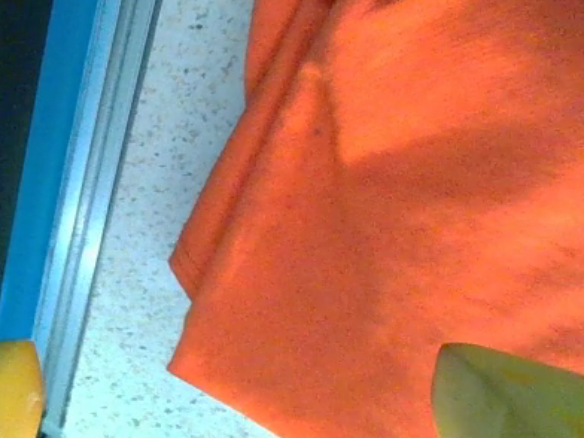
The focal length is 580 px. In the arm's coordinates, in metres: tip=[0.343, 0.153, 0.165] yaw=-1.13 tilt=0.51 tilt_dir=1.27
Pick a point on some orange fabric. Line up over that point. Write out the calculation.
Orange fabric: pixel (462, 158)
Spot straight below the gripper: (356, 230)
Error right in the image ≈ 0.031 m
Error up in the image ≈ 0.025 m
Image right, in the arm's axes = (cos(yaw), sin(yaw)) = (cos(-1.13), sin(-1.13)) = (0.427, -0.904)
Image up, in the arm's axes = (-sin(yaw), cos(yaw)) = (0.904, 0.427)
Move = error right · image right + error up · image up = 0.031 · (0.427, -0.904) + 0.025 · (0.904, 0.427) = (0.036, -0.017) m
Target = tip + move = (0.343, 0.153) + (0.036, -0.017) = (0.379, 0.136) m
Length of the move = √(0.036² + (-0.017)²) = 0.040 m
Lined up already (within 0.02 m)? 0.040 ≥ 0.02, so no
